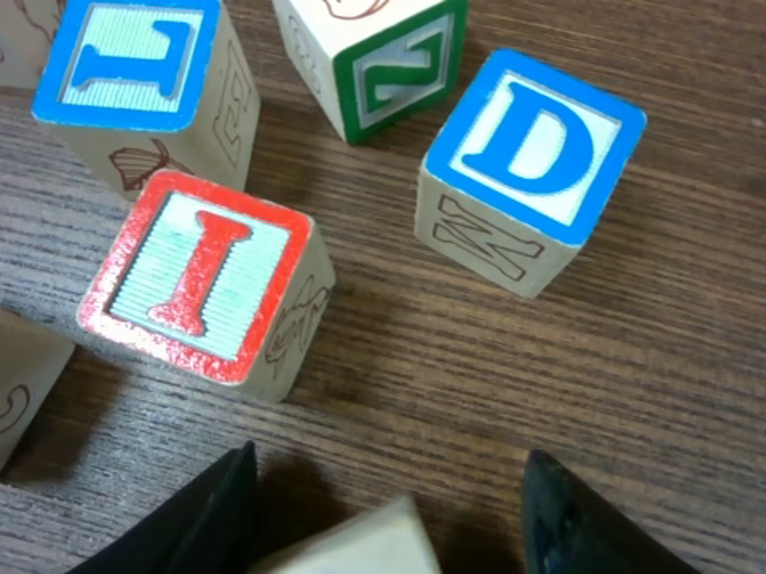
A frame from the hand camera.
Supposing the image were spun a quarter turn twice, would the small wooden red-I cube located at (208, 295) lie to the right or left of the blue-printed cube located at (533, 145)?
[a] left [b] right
b

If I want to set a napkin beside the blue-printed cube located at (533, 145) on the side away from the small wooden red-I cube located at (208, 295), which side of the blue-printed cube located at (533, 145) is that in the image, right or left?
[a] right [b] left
a

